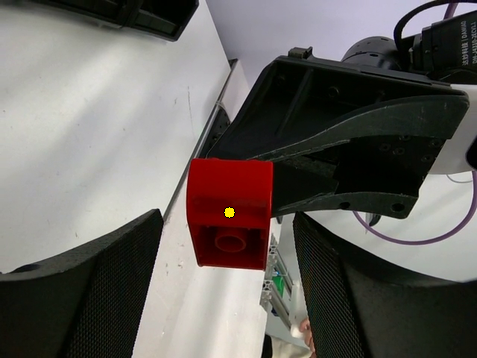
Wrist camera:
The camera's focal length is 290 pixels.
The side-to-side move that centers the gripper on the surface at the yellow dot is 0.003 metres right.
